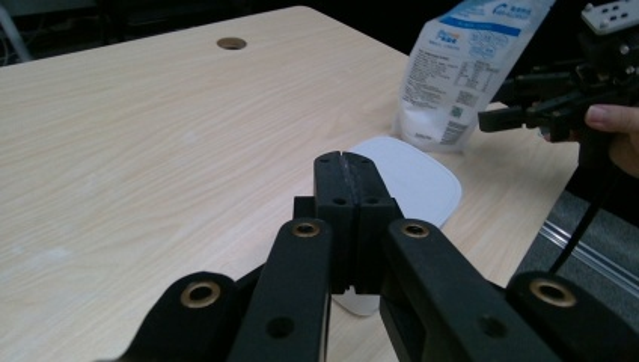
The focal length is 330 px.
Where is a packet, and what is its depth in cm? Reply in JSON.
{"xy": [473, 41], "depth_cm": 32.5}
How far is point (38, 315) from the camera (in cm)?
22.8
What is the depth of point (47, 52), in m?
1.500
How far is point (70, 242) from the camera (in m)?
0.269
